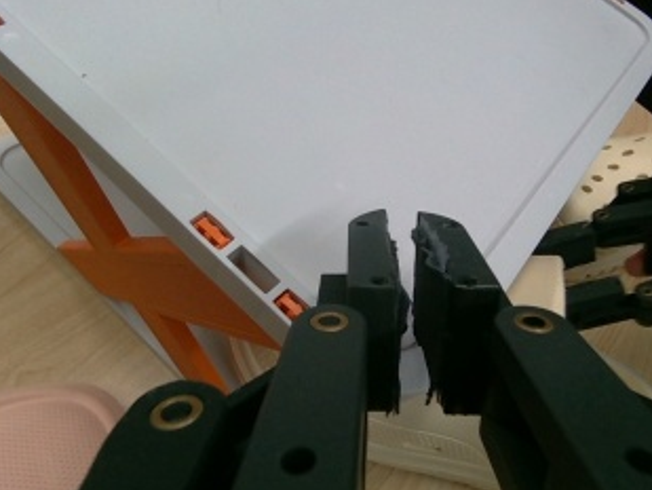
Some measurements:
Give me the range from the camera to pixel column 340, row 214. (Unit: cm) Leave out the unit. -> 12.1
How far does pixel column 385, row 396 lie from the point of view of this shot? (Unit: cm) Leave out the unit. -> 8.0
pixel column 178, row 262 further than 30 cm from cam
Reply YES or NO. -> NO.
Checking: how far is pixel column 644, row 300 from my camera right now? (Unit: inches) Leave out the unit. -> 7.0
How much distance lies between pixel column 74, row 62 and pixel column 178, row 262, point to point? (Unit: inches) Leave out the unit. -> 2.3
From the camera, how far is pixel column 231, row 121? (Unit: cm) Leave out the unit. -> 12.7
